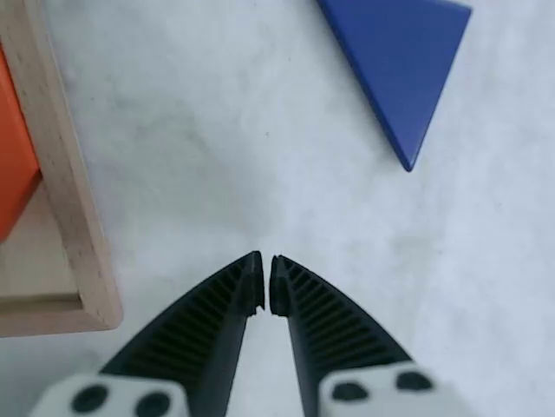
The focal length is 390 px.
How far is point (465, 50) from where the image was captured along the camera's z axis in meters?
0.12

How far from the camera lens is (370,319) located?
0.318 ft

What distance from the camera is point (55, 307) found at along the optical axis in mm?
140

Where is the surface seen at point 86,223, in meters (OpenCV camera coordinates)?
(-0.065, 0.005, 0.127)

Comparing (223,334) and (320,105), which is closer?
(223,334)

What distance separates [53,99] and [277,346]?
113 mm

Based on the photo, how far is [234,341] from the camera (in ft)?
0.34

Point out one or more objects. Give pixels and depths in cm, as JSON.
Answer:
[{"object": "blue triangle", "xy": [399, 52], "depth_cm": 11.0}]

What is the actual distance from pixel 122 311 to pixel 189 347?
6.8 cm

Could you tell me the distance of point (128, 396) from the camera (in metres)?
0.07

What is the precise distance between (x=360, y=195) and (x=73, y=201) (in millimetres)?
92

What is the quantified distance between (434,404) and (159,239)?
0.10 meters

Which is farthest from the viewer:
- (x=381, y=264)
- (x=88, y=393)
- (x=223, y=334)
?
(x=381, y=264)

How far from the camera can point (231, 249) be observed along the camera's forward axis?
138mm

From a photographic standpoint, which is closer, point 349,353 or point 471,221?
point 349,353

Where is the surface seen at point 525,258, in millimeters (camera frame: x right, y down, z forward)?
(84, 17, 138)

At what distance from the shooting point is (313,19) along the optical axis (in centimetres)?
11.2

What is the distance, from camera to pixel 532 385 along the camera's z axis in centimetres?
15.7
